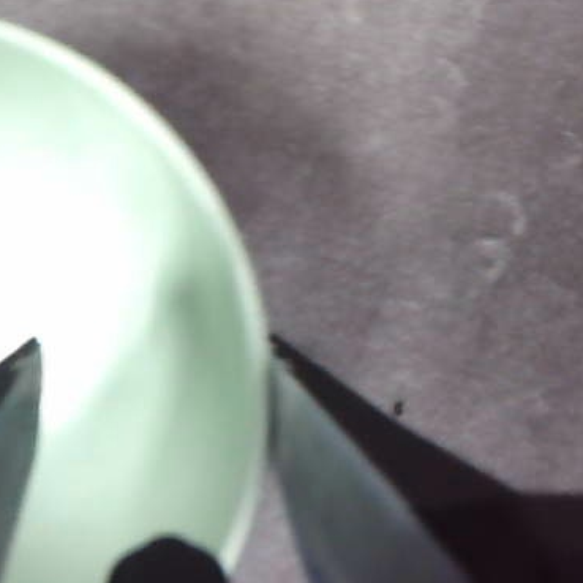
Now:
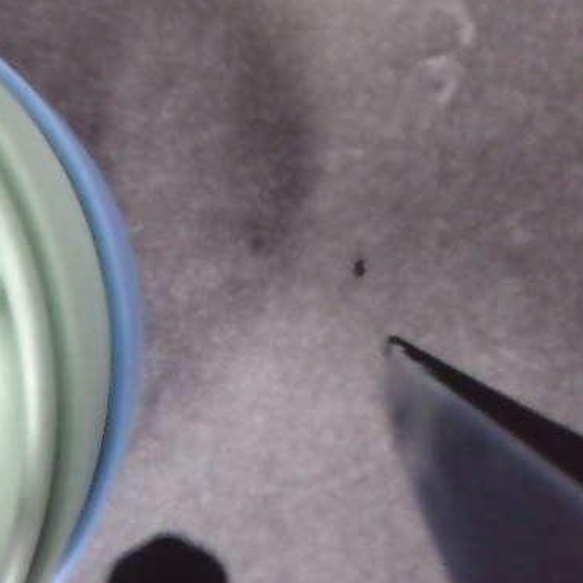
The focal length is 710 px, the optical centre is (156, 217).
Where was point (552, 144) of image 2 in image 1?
[577, 333]
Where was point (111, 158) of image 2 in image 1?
hidden
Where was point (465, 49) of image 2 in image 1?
[515, 238]
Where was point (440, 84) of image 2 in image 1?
[490, 262]
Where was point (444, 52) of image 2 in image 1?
[498, 237]
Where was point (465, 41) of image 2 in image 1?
[516, 231]
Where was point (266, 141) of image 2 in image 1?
[330, 278]
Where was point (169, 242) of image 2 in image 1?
hidden
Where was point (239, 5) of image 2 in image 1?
[326, 157]
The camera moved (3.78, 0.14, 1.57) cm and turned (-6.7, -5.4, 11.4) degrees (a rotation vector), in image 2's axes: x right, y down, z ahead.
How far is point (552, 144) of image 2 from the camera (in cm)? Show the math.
Match in image 1: (577, 333)
Lens distortion: small
With the camera's turn undone = (577, 333) rotated by (6.7, 5.4, -11.4) degrees = (678, 157)
Disparity in x = 678 - 552 = 126 px
Pixels from centre = 678 - 156 = 522 px
Depth = (focal length · move right - pixels from centre · move ahead) / disparity = (710 · 3.78 - 522 · 1.57) / 126 = (2683.8 - 819.54) / 126 = 1864.26 / 126 = 14.8 cm
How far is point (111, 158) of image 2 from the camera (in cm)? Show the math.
Match in image 1: hidden, so can't triangulate
Estimated depth ≈ 18.1 cm
